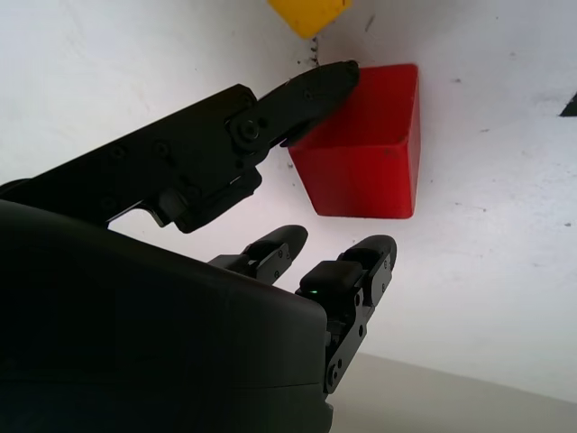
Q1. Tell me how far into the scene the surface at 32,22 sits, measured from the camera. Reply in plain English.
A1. From where the picture was taken, the surface at 32,22 is about 17.9 centimetres away.

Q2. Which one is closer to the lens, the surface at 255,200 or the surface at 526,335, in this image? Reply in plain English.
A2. Comparing how far the surface at 255,200 and the surface at 526,335 are from the camera, the nearer is the surface at 255,200.

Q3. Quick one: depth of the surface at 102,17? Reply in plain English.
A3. The range from the camera to the surface at 102,17 is 16.6 centimetres.

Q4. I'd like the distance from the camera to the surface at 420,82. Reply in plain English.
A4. The distance between the lens and the surface at 420,82 is 15.2 centimetres.

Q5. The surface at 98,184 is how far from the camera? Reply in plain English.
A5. The range from the camera to the surface at 98,184 is 7.2 centimetres.

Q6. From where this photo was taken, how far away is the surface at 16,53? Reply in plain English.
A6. The surface at 16,53 is at a depth of 20.3 centimetres.

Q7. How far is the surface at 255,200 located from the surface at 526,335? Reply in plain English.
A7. The direct distance between the surface at 255,200 and the surface at 526,335 works out to 30.6 centimetres.

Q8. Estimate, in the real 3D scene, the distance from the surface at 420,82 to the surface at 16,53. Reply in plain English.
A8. A string stretched from the surface at 420,82 to the surface at 16,53 would measure 22.3 centimetres.

